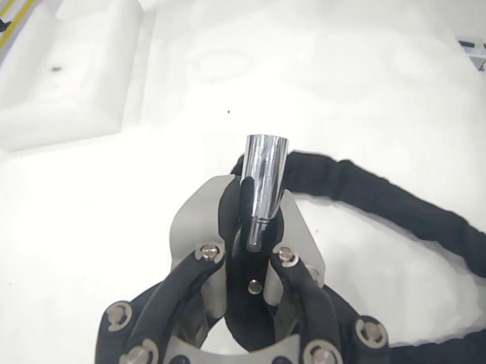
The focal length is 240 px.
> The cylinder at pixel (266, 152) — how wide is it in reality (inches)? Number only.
0.7
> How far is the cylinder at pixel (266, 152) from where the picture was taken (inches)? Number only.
4.2
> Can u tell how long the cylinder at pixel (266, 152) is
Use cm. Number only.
5.2
